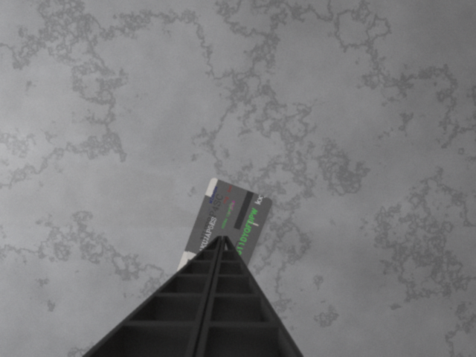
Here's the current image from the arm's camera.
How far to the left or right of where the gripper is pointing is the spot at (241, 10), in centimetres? right: 1.4 cm
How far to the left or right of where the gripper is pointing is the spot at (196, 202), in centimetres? left: 2.3 cm
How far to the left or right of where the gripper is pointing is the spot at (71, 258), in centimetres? left: 12.6 cm
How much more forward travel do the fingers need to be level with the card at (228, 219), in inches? 0.8 in
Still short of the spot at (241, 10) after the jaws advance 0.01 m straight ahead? yes
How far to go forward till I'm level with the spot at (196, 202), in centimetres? 2.2 cm
